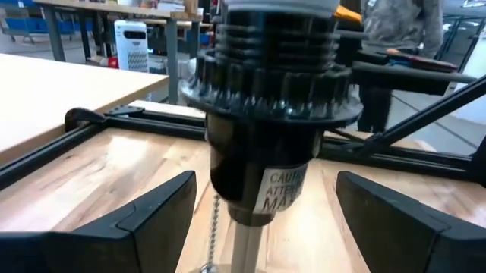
Question: If the end effector should aim straight at the black socket, what in-plane move is needed? Use a full sentence.
Answer: The lateral and vertical move bringing the gripper in line with the black socket is 0.004 m to the left and 0.037 m up.

Question: Estimate the distance from the camera to the black socket. Use a full sentence.
Answer: The z-distance from the camera to the black socket is 0.060 m.

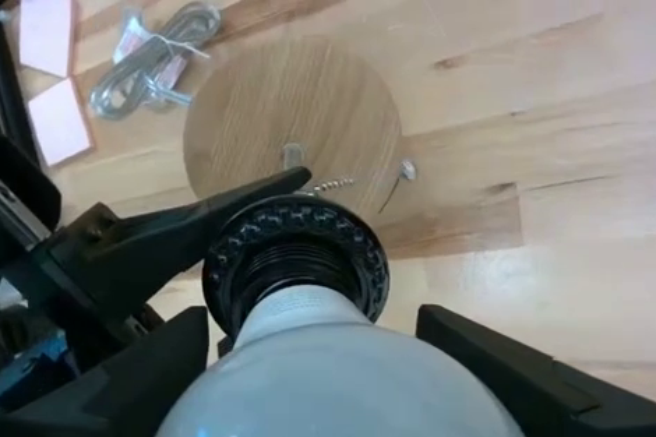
Question: Estimate the distance from the camera to the white frosted lightbulb @ 321,398. Use a full sentence.
Answer: The z-distance from the camera to the white frosted lightbulb @ 321,398 is 0.059 m.

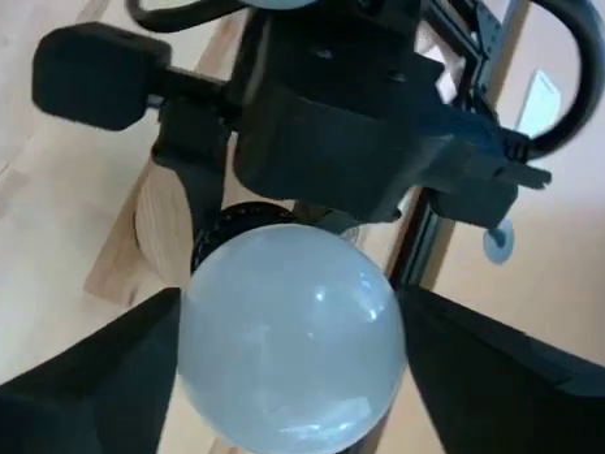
Question: Estimate the distance from the camera to the lightbulb @ 292,341. Use a full sentence.
Answer: The z-distance from the camera to the lightbulb @ 292,341 is 0.095 m.

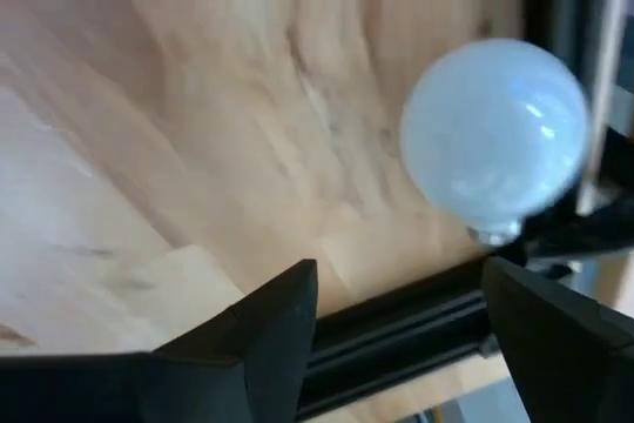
Question: Estimate the distance from the camera to the black frame rail @ 399,323. Use a full sentence.
Answer: The z-distance from the camera to the black frame rail @ 399,323 is 0.214 m.

